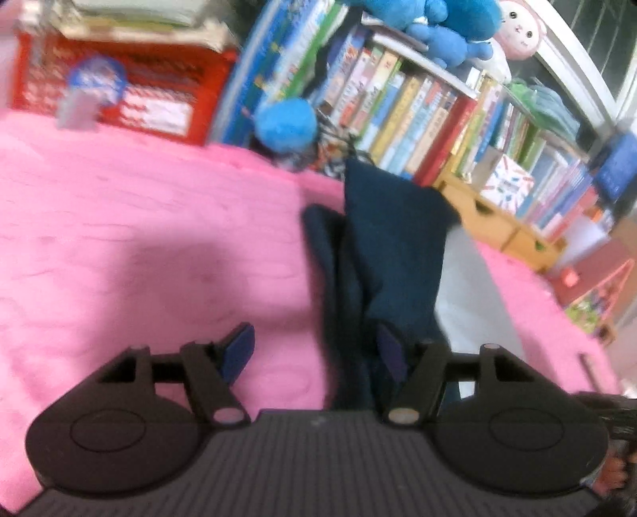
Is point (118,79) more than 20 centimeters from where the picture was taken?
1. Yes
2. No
1. Yes
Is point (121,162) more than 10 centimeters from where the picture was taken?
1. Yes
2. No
1. Yes
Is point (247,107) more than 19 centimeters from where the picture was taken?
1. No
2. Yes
2. Yes
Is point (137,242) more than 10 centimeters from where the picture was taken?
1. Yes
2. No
1. Yes
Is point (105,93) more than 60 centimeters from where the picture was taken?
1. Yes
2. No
2. No
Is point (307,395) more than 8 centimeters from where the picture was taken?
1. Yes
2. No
1. Yes
